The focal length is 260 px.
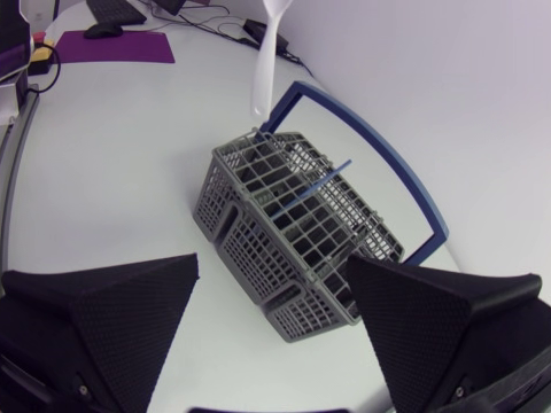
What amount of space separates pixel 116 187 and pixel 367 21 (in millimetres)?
902

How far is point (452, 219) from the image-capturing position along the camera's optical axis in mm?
607

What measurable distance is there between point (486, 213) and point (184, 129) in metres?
0.743

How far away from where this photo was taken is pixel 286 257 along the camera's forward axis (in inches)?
8.94

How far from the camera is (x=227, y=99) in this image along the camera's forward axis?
0.556 metres

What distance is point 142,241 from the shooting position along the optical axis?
0.285 metres

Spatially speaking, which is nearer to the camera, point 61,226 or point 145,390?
point 145,390

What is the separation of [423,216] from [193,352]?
2.145ft

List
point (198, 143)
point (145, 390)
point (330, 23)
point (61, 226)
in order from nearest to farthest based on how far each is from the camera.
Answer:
point (145, 390) < point (61, 226) < point (198, 143) < point (330, 23)

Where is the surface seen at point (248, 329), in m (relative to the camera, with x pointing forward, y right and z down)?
(0.279, -0.031, 0.144)

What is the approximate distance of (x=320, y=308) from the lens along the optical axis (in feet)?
0.738

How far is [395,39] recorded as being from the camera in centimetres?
63.7

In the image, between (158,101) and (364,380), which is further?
(158,101)

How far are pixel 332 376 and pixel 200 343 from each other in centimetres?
17.2

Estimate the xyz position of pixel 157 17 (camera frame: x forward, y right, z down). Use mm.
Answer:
(740, -460, -727)

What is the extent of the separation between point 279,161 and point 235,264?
13.0 cm

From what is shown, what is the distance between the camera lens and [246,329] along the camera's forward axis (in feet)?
0.912

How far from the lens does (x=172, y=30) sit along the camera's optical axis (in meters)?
0.707

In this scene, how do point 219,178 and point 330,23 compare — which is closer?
point 219,178

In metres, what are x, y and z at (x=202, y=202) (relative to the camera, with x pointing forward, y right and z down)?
(0.308, -0.088, -0.004)

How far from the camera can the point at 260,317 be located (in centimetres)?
29.5

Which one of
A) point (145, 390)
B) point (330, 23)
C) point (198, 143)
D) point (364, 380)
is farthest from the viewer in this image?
point (330, 23)

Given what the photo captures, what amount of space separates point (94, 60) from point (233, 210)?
1.787 ft
